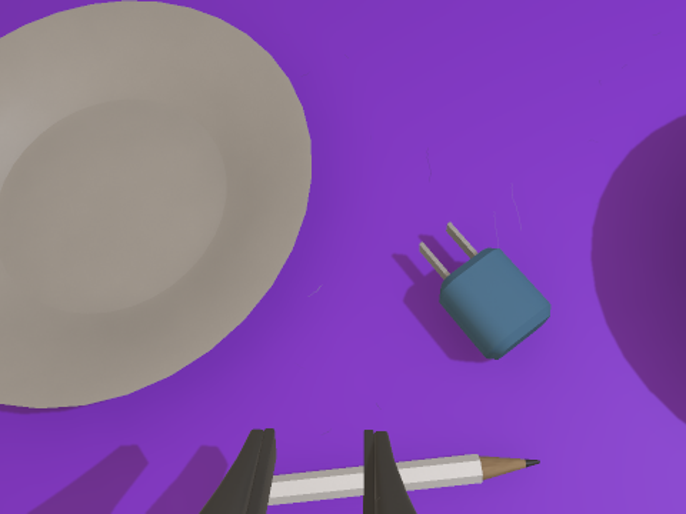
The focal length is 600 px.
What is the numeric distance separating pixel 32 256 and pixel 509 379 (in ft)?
0.619

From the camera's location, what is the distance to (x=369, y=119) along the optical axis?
0.253 meters

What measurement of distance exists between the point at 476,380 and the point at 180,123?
15.9 centimetres

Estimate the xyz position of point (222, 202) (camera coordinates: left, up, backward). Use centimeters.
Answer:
(4.8, 2.2, -24.1)

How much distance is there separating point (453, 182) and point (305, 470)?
0.400 ft

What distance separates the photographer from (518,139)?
24.3 centimetres

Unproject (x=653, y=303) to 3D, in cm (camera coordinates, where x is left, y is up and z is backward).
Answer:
(-11.2, -1.7, -21.4)

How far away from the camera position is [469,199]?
9.28 inches

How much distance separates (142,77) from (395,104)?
11.0 cm

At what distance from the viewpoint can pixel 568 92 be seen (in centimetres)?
24.9

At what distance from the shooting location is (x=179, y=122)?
0.257 meters

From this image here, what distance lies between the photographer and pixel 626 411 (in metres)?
0.202

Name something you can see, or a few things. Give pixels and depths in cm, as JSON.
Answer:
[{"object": "pencil", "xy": [410, 473], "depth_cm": 19.4}, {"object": "plate", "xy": [95, 203], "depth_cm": 24.6}, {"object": "plug", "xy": [489, 299], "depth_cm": 19.7}]

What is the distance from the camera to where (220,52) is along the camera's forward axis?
0.251m

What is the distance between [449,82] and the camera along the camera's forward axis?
25.6 cm
